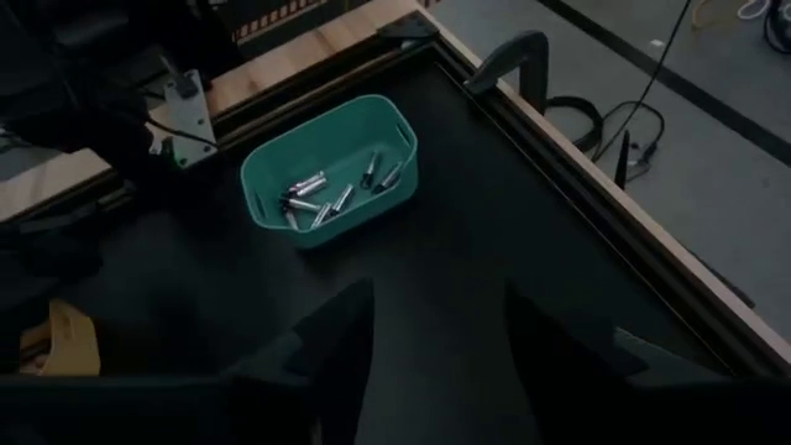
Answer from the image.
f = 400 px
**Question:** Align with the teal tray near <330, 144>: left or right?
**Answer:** Left

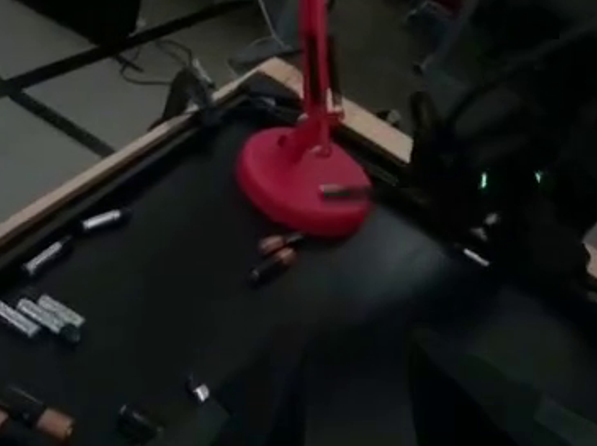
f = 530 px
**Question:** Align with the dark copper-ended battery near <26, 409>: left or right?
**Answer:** Left

